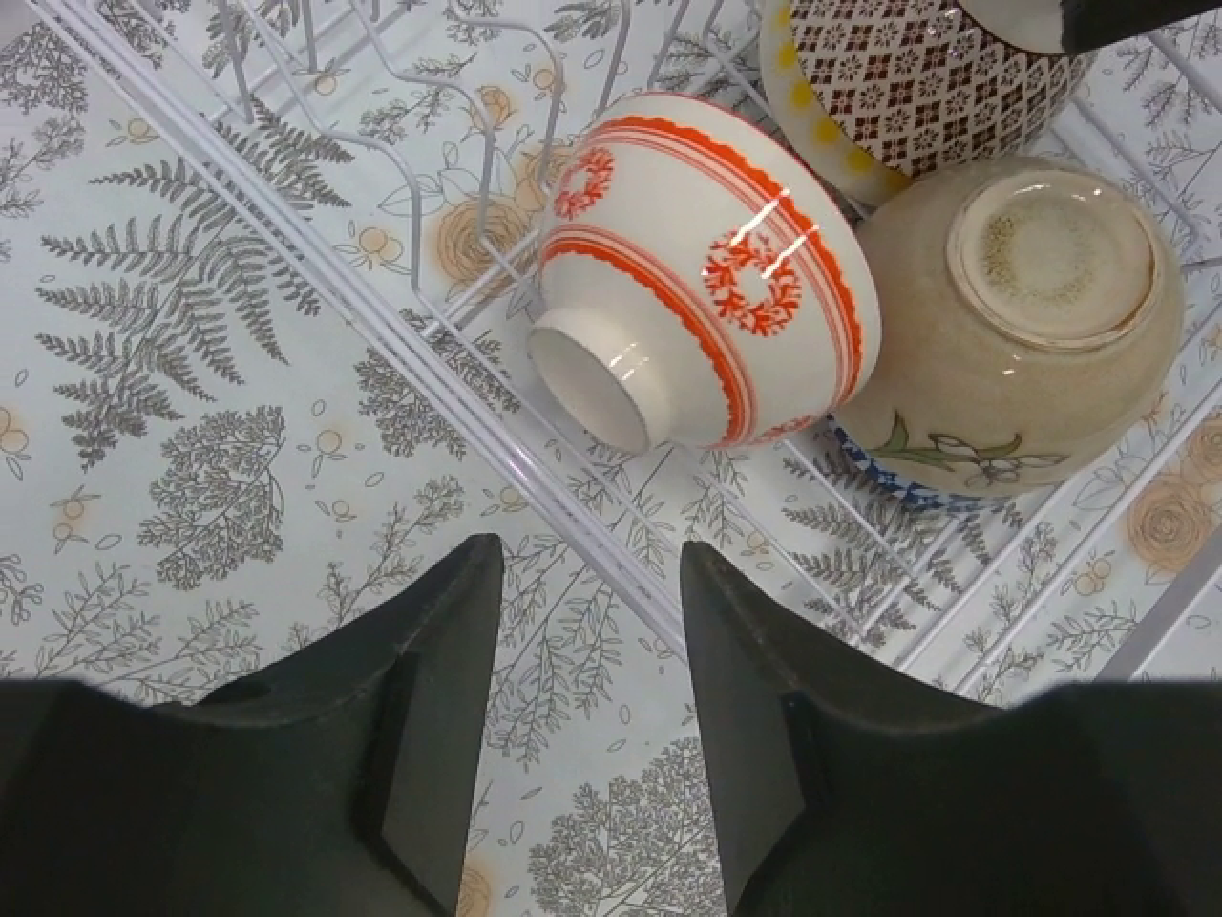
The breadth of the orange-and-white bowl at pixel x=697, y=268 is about 3 in.
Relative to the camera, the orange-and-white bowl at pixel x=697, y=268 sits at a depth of 7 in.
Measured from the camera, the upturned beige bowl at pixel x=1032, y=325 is 8 in away.
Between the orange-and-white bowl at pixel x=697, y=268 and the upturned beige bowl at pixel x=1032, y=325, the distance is 4 in.
